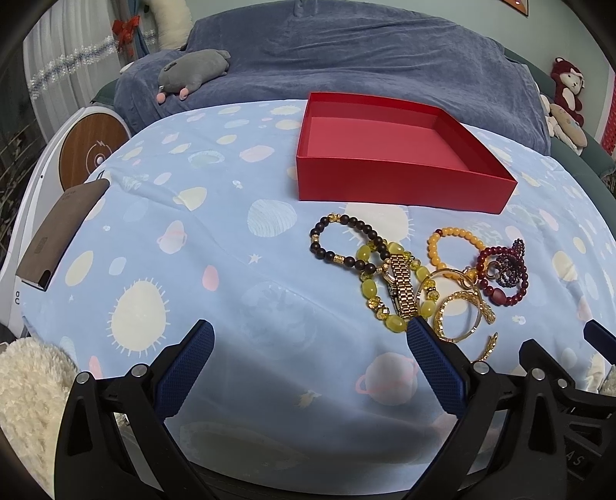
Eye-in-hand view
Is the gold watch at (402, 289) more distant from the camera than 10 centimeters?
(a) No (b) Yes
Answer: (b) Yes
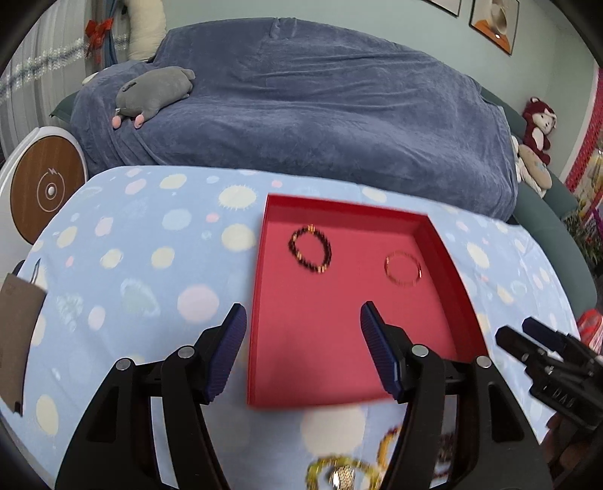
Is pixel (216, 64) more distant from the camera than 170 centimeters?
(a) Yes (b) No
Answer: (b) No
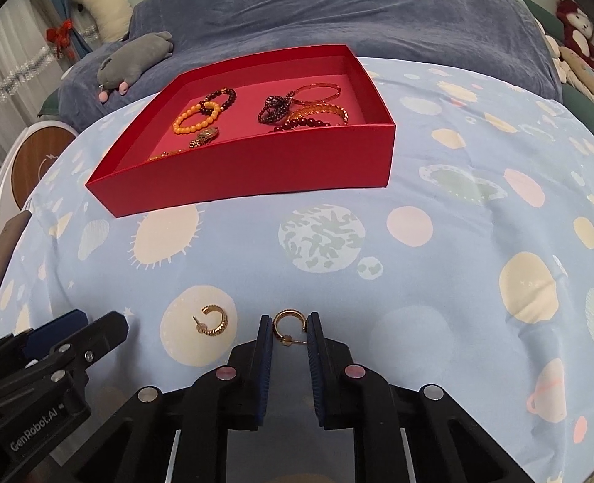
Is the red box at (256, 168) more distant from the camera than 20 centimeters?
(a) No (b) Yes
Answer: (a) No
